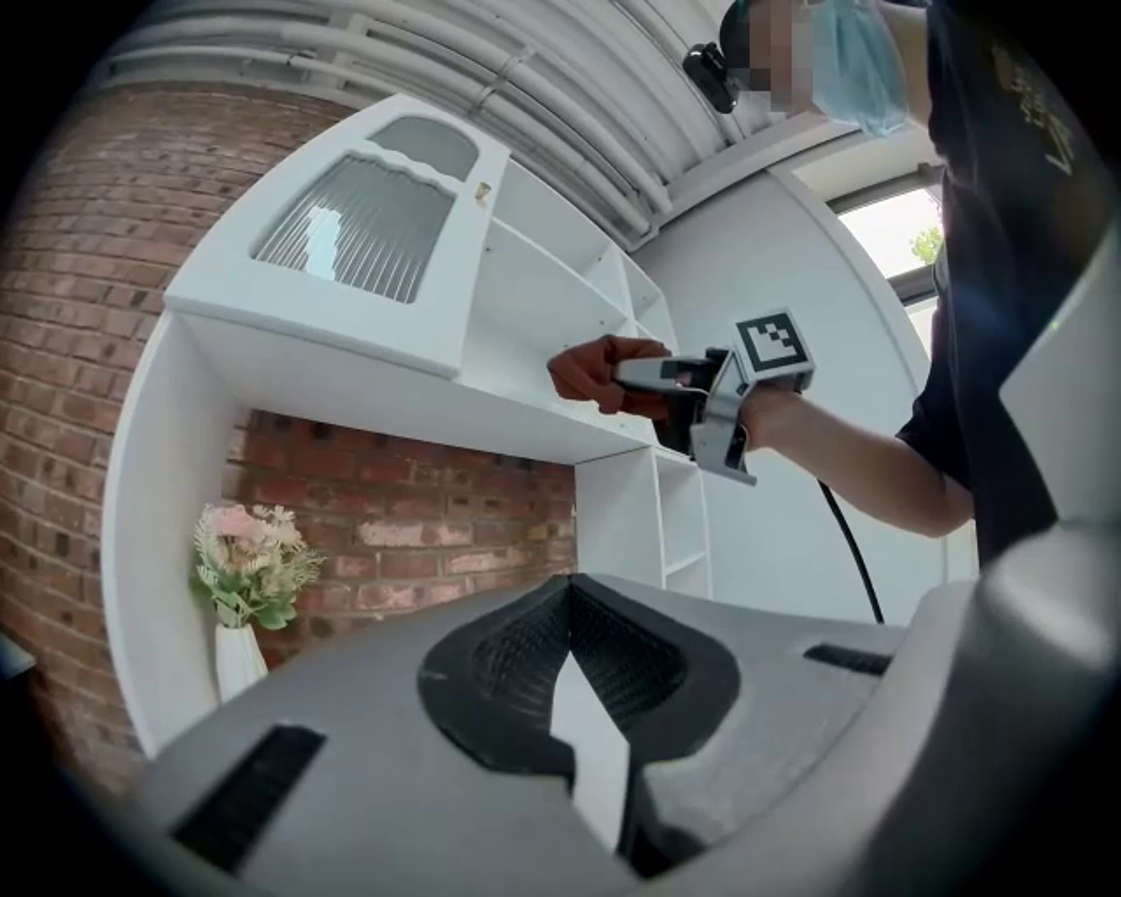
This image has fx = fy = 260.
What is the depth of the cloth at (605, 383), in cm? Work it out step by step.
Real span ≈ 8.7 cm
Edge pixels: (604, 413), (609, 337)
Apparent span = √((609 − 604)² + (413 − 337)²) = 76 px
Depth = focal length × real span ÷ apparent span = 260 × 8.7 ÷ 76 = 29.8 cm
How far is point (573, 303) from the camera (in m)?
0.559
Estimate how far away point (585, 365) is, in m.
0.286
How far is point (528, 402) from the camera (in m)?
0.328
